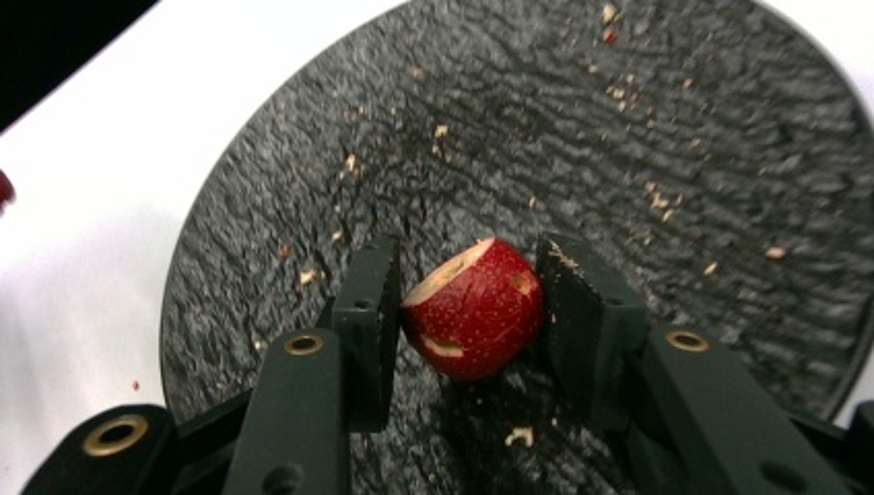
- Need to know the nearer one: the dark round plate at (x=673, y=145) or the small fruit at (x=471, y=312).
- the small fruit
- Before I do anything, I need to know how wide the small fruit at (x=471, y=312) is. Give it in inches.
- roughly 1.1 in
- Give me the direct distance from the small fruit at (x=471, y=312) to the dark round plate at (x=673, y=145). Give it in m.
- roughly 0.081 m
